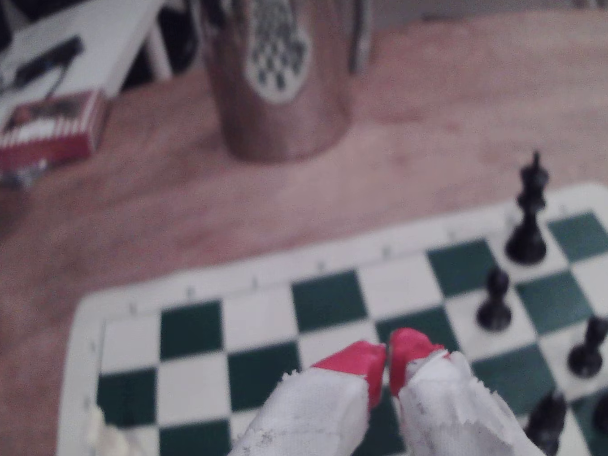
> Pick the farther one: the surface at (598, 211) or the surface at (472, 50).
the surface at (472, 50)
> So how far away from us is the surface at (10, 413) in this picture?
9.9 inches
> The surface at (132, 292) farther than the surface at (583, 358) by?
3.8 inches
> In terms of depth, which comes first from the camera: the surface at (280, 280) or the surface at (104, 395)?
the surface at (104, 395)
> Please estimate how far the surface at (598, 211) lies from the surface at (583, 358).
4.6 inches
